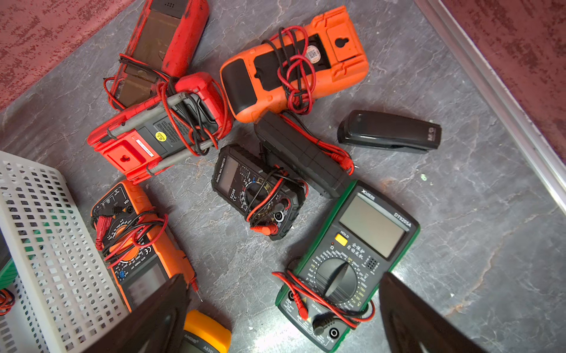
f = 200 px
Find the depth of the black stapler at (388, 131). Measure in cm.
~21.0cm
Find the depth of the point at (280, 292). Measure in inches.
~9.1in
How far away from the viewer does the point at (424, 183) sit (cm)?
~24.0cm
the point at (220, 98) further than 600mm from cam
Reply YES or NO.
NO
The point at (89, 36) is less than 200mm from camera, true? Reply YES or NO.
NO
